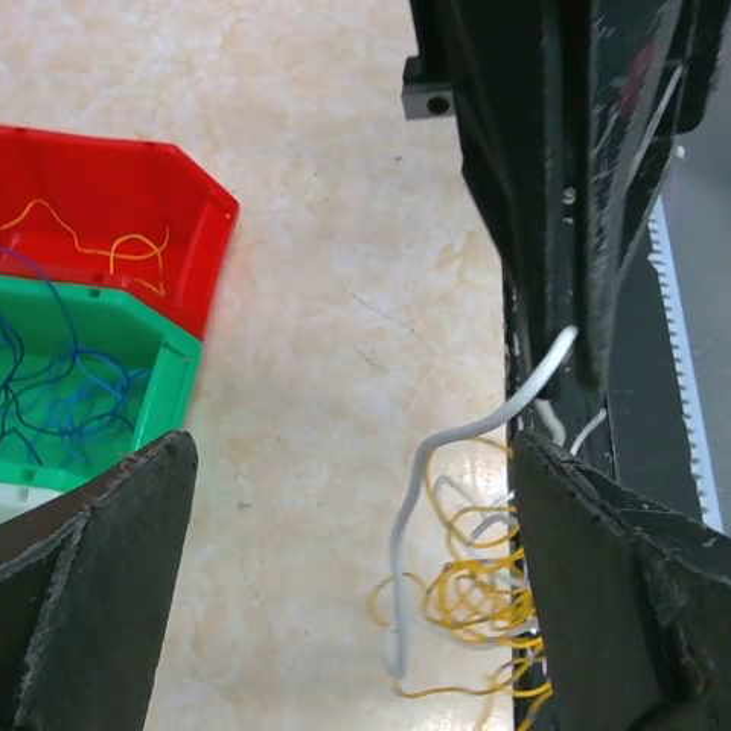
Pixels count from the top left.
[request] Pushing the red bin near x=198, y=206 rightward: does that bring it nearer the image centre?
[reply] yes
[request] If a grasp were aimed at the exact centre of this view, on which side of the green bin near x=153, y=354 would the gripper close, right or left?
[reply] right
